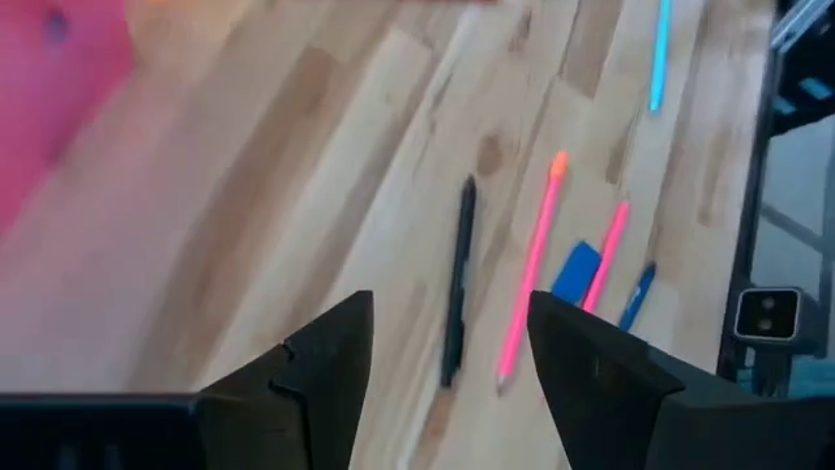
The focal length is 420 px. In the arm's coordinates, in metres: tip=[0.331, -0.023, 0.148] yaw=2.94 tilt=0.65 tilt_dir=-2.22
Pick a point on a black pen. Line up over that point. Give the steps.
Black pen: pixel (453, 341)
Going straight down, the gripper lands at: (355, 326)
Offset right in the image: about 0.064 m
Offset up in the image: about -0.009 m
Image right, in the arm's axes = (cos(yaw), sin(yaw)) = (cos(2.94), sin(2.94)) = (-0.980, 0.200)
Image up, in the arm's axes = (-sin(yaw), cos(yaw)) = (-0.200, -0.980)
Move = offset right * image right + offset up * image up = 0.064 * (-0.980, 0.200) + (-0.009) * (-0.200, -0.980) = (-0.061, 0.022) m
Target = tip + move = (0.331, -0.023) + (-0.061, 0.022) = (0.270, -0.001) m
Distance to move = sqrt((-0.061)^2 + 0.022^2) = 0.065 m
Already lined up (within 0.02 m)? 0.065 >= 0.02, so no
